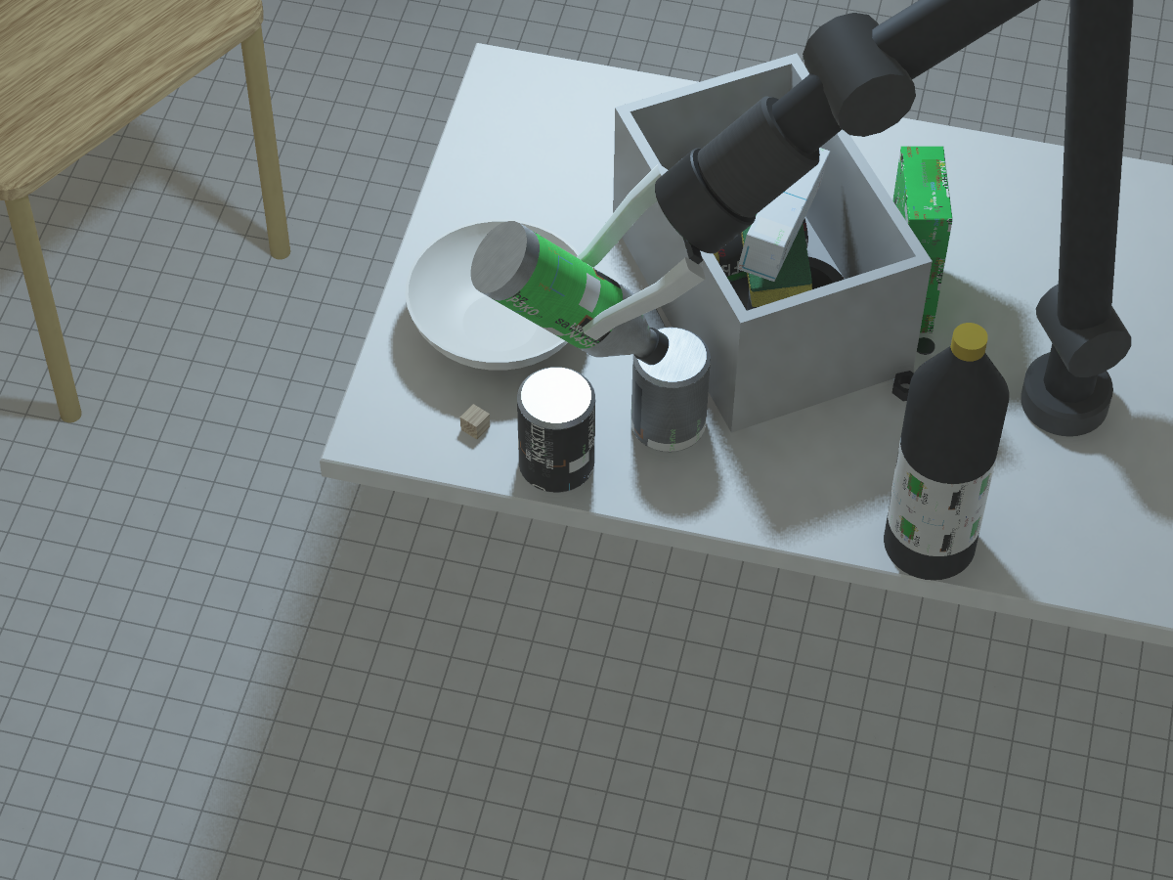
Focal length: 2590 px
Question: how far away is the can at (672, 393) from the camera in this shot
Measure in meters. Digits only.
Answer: 2.5

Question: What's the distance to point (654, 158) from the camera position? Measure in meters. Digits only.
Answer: 2.5

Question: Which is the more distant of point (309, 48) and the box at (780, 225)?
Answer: point (309, 48)

